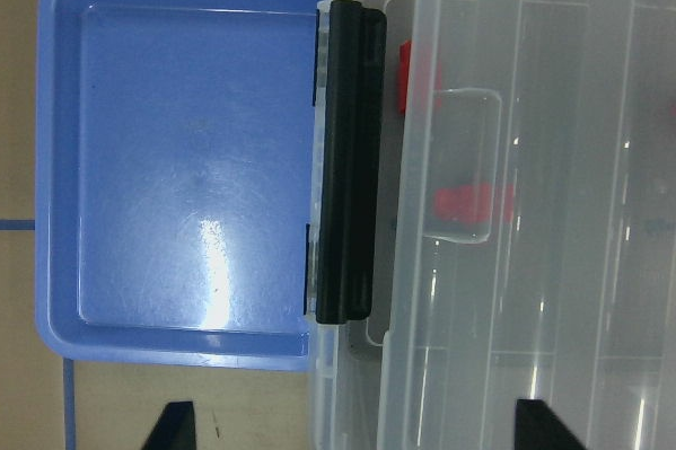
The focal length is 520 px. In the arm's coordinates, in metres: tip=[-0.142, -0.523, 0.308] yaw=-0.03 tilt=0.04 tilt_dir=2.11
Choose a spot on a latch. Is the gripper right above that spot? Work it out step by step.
Latch: pixel (347, 159)
Going straight down, the gripper lands at: (345, 303)
Error right in the image ≈ 0.001 m
Error up in the image ≈ 0.080 m
Image right, in the arm's axes = (cos(yaw), sin(yaw)) = (cos(-0.03), sin(-0.03)) = (1.000, -0.030)
Image up, in the arm's axes = (-sin(yaw), cos(yaw)) = (0.030, 1.000)
Move = error right × image right + error up × image up = 0.001 × (1.000, -0.030) + 0.080 × (0.030, 1.000) = (0.003, 0.080) m
Target = tip + move = (-0.142, -0.523) + (0.003, 0.080) = (-0.139, -0.443) m
Length of the move = √(0.003² + 0.080²) = 0.080 m
Lined up (within 0.02 m)? 0.080 ≥ 0.02, so no
